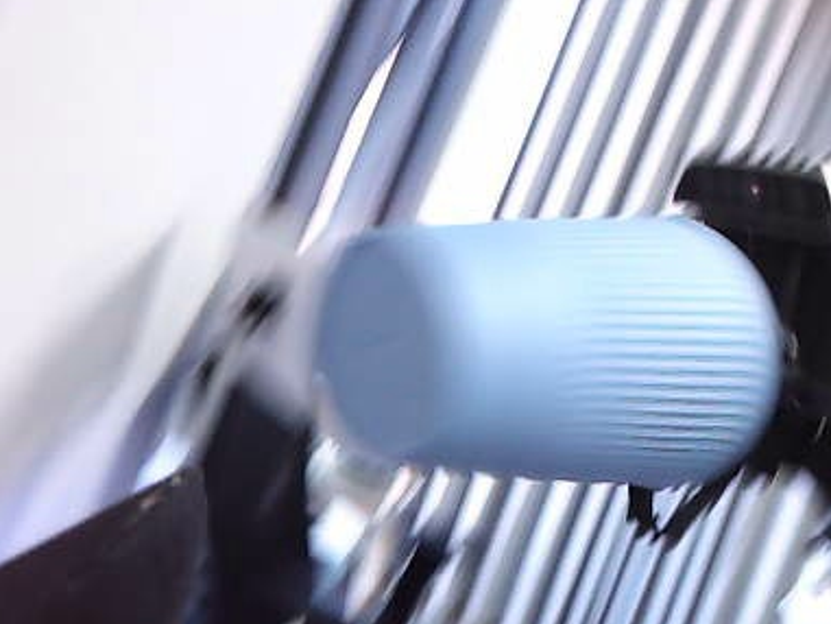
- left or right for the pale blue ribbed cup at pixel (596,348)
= right
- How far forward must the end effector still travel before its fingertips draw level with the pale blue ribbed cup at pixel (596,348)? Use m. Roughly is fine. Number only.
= 0.15
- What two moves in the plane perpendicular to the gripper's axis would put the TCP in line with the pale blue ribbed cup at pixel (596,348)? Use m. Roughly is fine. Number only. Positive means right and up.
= [0.02, -0.04]
